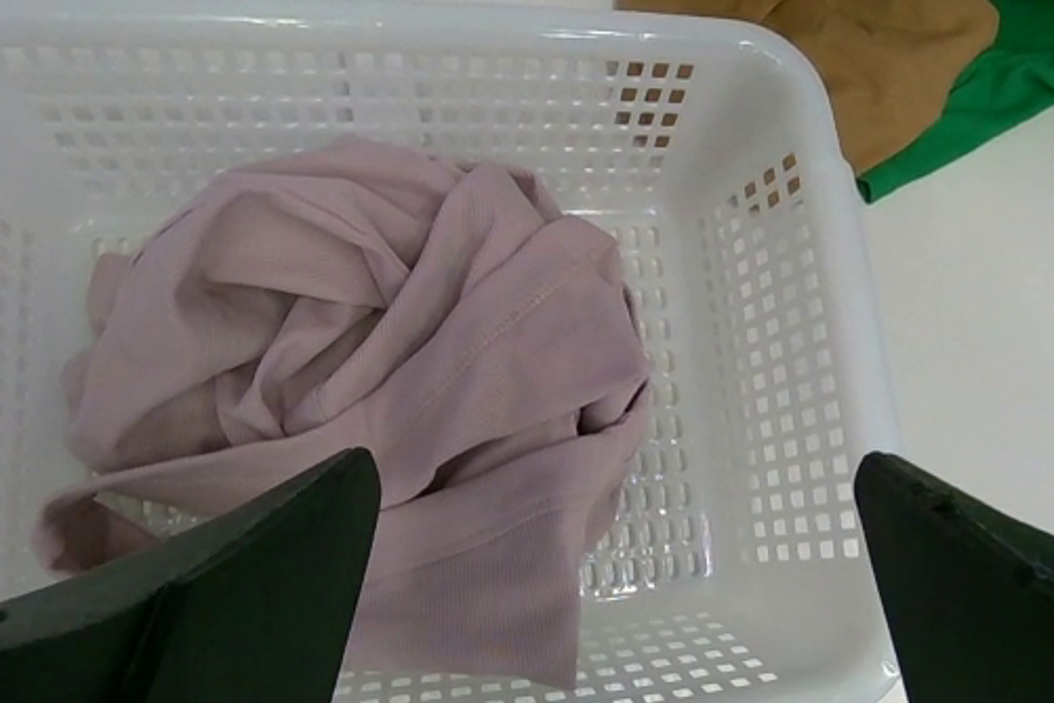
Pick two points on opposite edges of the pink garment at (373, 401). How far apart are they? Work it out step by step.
Real size ≈ 22.6 cm
Edges: (92, 321), (624, 473)
Size in the image = √((624 − 92)² + (473 − 321)²) = 553 px
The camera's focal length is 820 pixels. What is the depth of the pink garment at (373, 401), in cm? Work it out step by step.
Depth = focal length × real size / size in the image = 820 × 22.6 / 553 = 33.5 cm
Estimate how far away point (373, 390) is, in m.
0.31
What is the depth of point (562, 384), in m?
0.30
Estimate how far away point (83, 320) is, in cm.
34.1
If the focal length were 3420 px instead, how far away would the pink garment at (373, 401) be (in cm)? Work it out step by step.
Depth = focal length × real size / size in the image = 3420 × 22.6 / 553 = 139.8 cm
